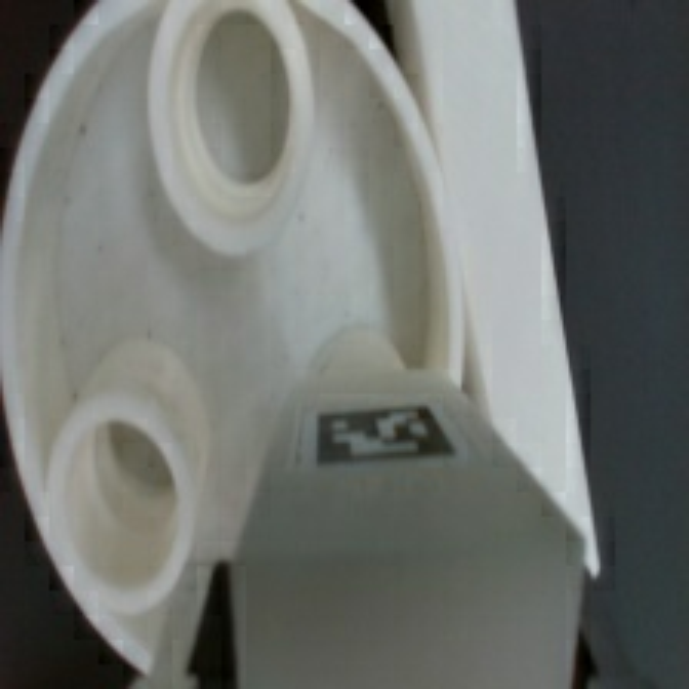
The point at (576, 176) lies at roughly 14.3 cm from the camera.
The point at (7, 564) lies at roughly 14.4 cm from the camera.
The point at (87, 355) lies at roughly 12.4 cm from the camera.
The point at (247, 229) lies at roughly 11.0 cm from the camera.
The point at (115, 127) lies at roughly 11.7 cm from the camera.
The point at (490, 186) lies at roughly 11.1 cm from the camera.
